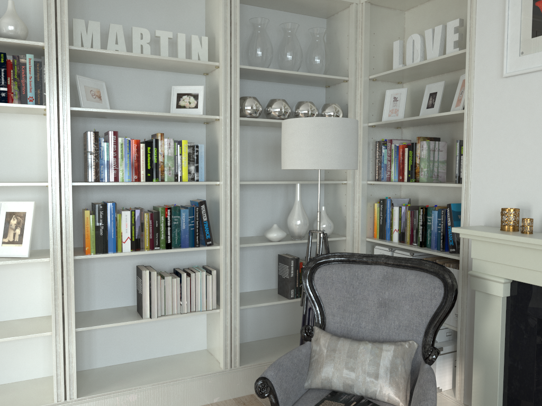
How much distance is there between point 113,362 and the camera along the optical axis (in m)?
3.04

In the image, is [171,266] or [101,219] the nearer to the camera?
[101,219]

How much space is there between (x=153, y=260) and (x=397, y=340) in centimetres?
166

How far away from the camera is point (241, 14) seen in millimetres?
3291

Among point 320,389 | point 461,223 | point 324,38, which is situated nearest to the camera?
point 320,389

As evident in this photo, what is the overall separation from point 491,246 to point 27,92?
8.01 ft

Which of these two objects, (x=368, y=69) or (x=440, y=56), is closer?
(x=440, y=56)

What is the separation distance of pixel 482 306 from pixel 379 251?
1078 millimetres

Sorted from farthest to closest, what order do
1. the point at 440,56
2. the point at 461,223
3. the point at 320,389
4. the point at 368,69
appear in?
the point at 368,69, the point at 440,56, the point at 461,223, the point at 320,389

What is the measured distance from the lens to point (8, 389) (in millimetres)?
2699

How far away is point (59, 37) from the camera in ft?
8.02

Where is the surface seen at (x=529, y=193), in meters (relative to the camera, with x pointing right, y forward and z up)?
(1.21, 2.19, 0.04)

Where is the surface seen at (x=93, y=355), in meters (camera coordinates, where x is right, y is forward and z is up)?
(-1.13, 2.98, -0.97)

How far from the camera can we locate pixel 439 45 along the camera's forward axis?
2808 millimetres

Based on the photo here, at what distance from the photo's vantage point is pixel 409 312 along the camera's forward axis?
2242 millimetres

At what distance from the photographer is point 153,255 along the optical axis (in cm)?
311

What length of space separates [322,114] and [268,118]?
416 mm

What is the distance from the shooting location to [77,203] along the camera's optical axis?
289 cm

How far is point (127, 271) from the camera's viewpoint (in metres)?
3.05

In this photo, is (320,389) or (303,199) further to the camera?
(303,199)

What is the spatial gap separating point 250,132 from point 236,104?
474mm

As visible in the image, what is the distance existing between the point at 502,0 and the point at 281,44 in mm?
1434

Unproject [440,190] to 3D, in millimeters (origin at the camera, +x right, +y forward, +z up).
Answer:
(1141, 3167, 84)
